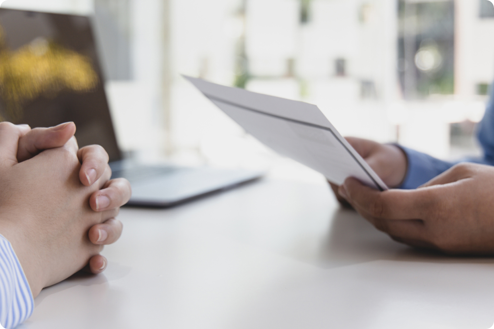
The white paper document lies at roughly 60 centimeters from the camera.
